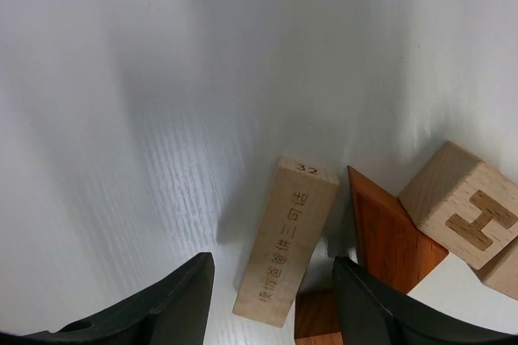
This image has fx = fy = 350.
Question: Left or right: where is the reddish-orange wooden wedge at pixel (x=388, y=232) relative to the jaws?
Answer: Right

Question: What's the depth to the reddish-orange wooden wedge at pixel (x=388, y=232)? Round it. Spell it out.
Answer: Twelve centimetres

